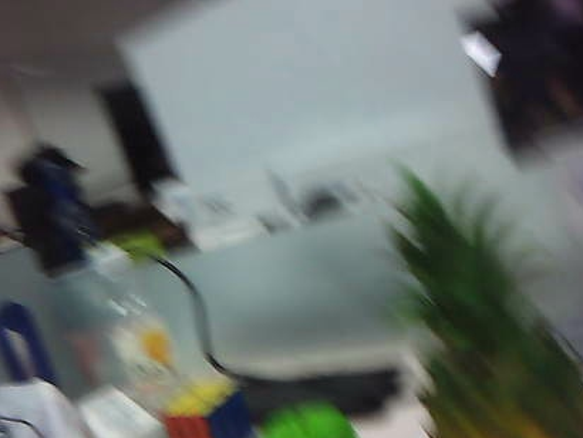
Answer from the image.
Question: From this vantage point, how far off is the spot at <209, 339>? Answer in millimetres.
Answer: I'd say 841 millimetres.

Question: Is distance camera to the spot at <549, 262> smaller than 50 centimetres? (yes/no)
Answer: no

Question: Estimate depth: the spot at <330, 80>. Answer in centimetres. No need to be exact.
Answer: Looks like 83 centimetres.

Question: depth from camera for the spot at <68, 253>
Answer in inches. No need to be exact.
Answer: Approximately 41 inches.

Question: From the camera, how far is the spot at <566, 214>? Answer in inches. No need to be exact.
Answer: I'd say 24 inches.

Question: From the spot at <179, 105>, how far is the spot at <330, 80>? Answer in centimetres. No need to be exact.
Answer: That's roughly 27 centimetres.

